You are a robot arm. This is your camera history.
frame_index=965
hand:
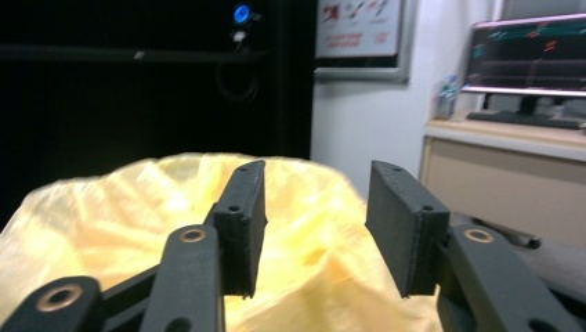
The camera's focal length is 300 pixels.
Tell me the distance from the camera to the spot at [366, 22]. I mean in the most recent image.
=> Seen from the camera, the spot at [366, 22] lies at a depth of 1.48 meters.
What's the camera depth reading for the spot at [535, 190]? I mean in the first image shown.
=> The camera depth at the spot at [535, 190] is 1.18 meters.
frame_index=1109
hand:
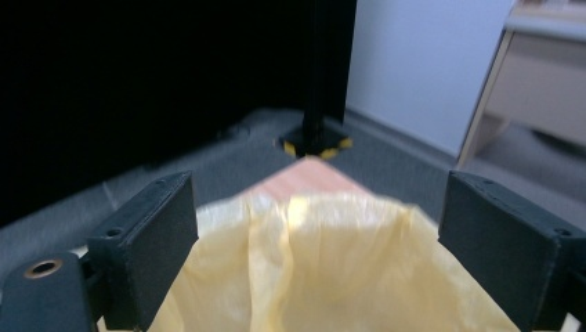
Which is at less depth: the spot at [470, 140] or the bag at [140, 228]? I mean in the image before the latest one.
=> Weighing the spot at [470, 140] against the bag at [140, 228] for camera distance, the nearer is the bag at [140, 228].
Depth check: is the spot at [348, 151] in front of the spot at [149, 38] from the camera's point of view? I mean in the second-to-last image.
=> No
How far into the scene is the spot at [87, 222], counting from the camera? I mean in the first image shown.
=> The distance between the lens and the spot at [87, 222] is 0.20 meters.
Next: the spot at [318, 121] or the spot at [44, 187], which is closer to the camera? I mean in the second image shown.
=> Of the spot at [318, 121] and the spot at [44, 187], the shallower in depth is the spot at [44, 187].
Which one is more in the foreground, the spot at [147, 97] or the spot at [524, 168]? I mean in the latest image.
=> The spot at [147, 97] and the spot at [524, 168] differ in depth, and the closer of them is the spot at [147, 97].
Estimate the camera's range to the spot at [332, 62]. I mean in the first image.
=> The spot at [332, 62] is at a depth of 1.67 meters.
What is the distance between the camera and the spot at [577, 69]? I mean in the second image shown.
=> The distance from the camera to the spot at [577, 69] is 1.01 meters.
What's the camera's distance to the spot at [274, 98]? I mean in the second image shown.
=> The spot at [274, 98] sits 1.68 meters from the camera.
